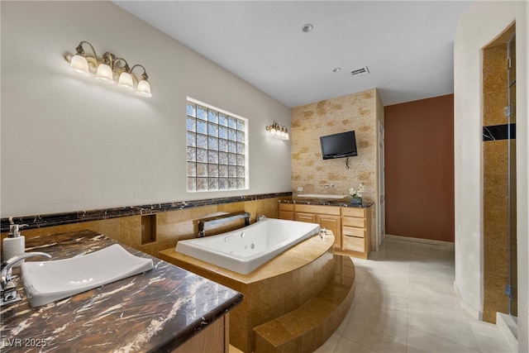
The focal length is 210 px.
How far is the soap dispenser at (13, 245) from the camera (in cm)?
109.2
